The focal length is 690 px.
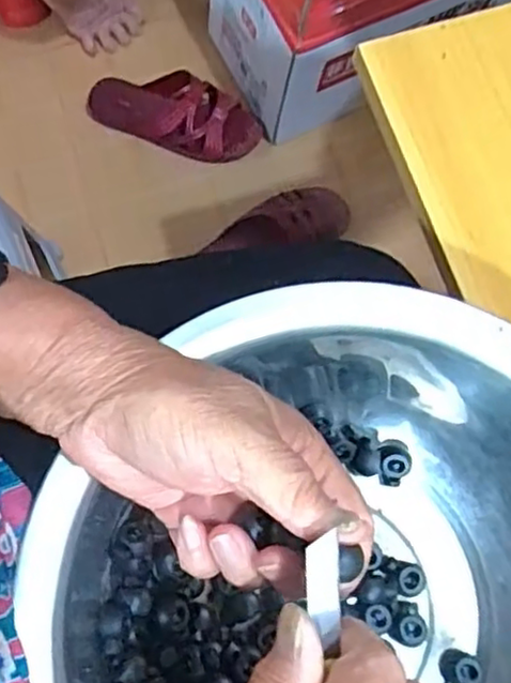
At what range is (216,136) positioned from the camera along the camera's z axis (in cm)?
92.9

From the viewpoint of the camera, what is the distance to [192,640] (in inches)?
13.59

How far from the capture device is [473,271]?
397 mm

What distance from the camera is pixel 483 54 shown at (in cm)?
42.9

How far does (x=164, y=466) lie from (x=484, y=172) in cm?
27.1

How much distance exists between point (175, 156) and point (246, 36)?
0.173m

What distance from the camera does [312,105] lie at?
900 millimetres

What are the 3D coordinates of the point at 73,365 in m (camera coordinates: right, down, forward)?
(-0.068, 0.009, 0.249)

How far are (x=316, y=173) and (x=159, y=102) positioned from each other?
9.07 inches

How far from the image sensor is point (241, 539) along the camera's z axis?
0.272 metres

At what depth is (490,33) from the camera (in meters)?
0.433

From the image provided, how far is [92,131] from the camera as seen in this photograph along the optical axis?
3.063 feet

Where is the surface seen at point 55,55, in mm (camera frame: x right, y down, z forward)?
(-286, -403, 955)

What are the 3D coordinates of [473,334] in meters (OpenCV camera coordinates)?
(0.099, -0.003, 0.338)

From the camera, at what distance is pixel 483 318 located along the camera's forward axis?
1.109 ft
